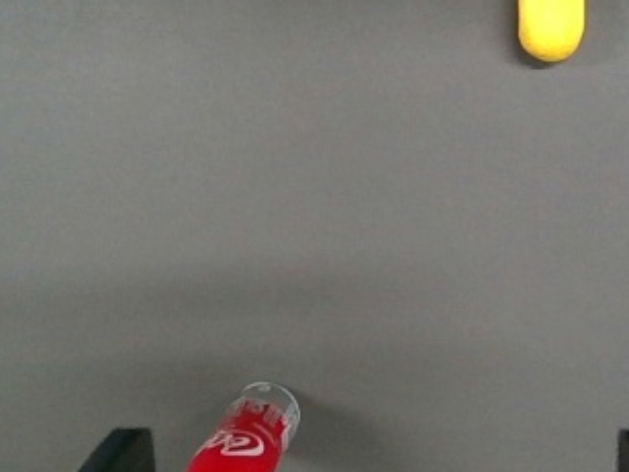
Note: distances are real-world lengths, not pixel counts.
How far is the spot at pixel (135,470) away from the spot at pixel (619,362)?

0.508 metres

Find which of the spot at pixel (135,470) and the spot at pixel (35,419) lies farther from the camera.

the spot at pixel (35,419)

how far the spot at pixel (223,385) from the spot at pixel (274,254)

0.111 metres

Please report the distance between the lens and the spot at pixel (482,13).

0.543 metres

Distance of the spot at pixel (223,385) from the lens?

0.639 metres

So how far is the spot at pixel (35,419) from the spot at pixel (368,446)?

0.255 metres

